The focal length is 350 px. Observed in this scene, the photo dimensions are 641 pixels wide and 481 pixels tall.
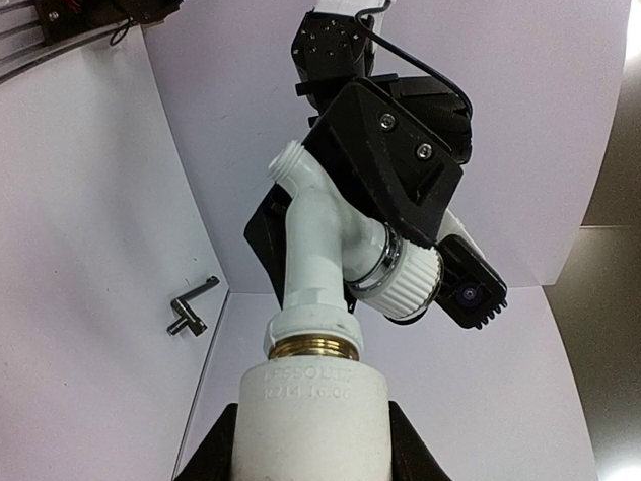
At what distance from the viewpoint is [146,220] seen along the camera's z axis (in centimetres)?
57.7

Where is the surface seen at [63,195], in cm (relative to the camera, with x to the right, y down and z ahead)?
(-33.9, -6.0, 37.4)

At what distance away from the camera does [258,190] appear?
0.765 metres

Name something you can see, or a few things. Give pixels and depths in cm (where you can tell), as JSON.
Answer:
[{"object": "ribbed round knob", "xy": [413, 281], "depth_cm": 13.4}, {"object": "white tubular fitting", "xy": [310, 417], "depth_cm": 6.3}, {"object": "dark metal crank-shaped bar", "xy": [188, 312], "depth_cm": 64.6}, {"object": "white water faucet", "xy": [316, 234]}]

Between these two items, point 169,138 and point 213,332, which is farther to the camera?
point 213,332

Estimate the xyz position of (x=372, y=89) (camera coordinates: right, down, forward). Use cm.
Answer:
(2.4, -6.9, 15.0)

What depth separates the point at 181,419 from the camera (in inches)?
25.04

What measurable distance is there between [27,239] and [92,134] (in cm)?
19.4

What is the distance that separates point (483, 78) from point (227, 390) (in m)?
0.867

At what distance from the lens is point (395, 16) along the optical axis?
0.507 m

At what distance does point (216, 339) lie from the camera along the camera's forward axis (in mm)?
878

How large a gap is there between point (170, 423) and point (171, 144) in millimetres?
572

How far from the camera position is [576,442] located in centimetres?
54.5

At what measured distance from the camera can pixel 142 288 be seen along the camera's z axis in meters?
0.557

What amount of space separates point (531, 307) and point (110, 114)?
3.540ft

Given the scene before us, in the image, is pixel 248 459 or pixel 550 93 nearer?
pixel 248 459

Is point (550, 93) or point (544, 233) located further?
point (544, 233)

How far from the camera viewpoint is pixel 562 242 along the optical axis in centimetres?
79.6
